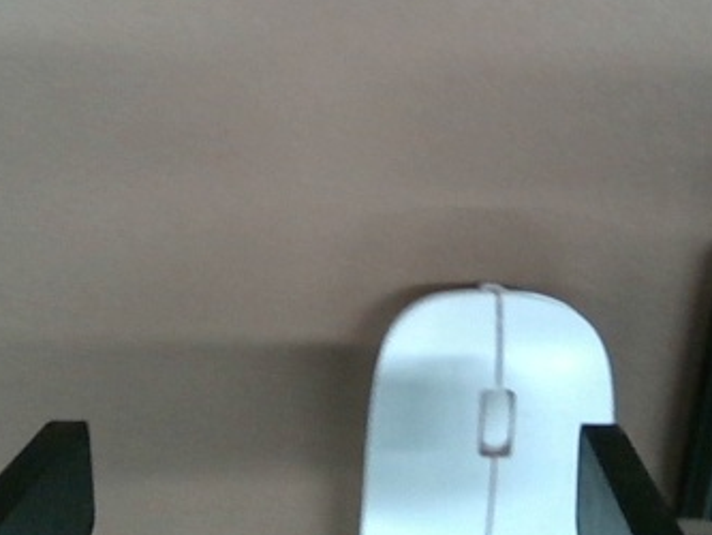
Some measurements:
Q: where's the mouse near (484, 499) from the tool tip, lateral vertical and depth
A: The fingertips need to go 32mm right, 15mm down and 20mm forward.
